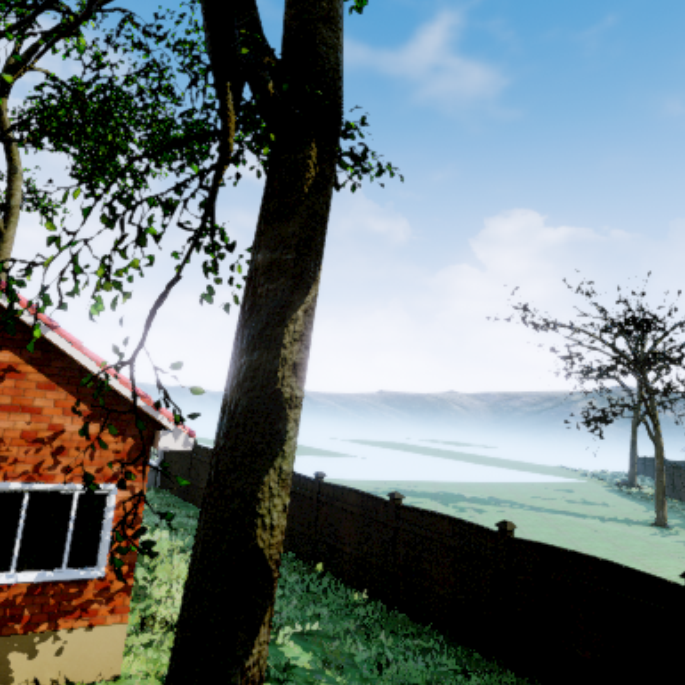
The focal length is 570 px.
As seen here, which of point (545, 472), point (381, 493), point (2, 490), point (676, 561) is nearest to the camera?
point (2, 490)

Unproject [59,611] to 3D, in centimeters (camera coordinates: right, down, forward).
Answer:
(-440, 406, 900)

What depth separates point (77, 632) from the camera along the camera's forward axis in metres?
9.14

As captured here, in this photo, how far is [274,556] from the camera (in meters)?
5.40

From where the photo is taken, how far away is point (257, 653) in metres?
5.31

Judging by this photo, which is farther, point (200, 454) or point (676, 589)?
point (200, 454)

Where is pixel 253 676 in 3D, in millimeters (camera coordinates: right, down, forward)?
(-811, 2820, 5288)

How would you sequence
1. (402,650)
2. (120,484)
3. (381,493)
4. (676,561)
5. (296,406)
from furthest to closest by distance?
1. (381,493)
2. (676,561)
3. (402,650)
4. (296,406)
5. (120,484)

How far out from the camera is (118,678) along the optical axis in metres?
9.49

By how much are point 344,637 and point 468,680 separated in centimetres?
248

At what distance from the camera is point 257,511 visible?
17.3ft

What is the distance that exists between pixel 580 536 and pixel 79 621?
23.5 meters

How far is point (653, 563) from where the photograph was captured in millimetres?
23425

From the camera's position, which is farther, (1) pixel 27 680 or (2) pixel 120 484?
(1) pixel 27 680

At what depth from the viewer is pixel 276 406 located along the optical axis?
17.6 feet

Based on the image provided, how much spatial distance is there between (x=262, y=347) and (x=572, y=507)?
3783cm

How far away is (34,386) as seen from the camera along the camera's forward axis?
8.78 metres

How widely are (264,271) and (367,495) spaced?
36.5 ft

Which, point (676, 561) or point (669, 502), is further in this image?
point (669, 502)

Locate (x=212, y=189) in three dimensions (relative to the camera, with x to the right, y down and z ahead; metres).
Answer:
(-0.90, -1.06, 3.73)

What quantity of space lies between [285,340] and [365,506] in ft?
36.1

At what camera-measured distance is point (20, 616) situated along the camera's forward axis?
8.67 meters

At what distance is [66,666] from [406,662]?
5.99 meters
